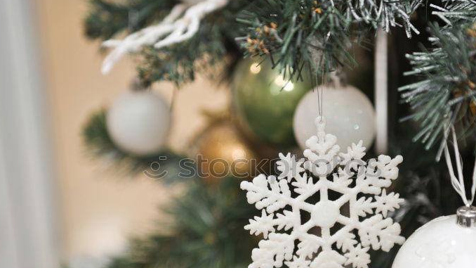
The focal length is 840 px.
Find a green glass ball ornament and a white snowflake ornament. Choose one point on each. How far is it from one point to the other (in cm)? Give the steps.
Green glass ball ornament: at (267, 100), depth: about 55.8 cm
White snowflake ornament: at (325, 217), depth: about 44.7 cm
Gap in the image plane: about 7.7 cm
Depth gap = 55.8 - 44.7 = 11.1 cm
Distance = sqrt(gap in the image plane^2 + depth gap^2) = sqrt(7.7^2 + 11.1^2) = 13.5 cm
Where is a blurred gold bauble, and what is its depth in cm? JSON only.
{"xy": [225, 152], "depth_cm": 64.0}
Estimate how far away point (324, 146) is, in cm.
43.7
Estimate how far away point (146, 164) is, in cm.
71.2
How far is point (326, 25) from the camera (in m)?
0.435
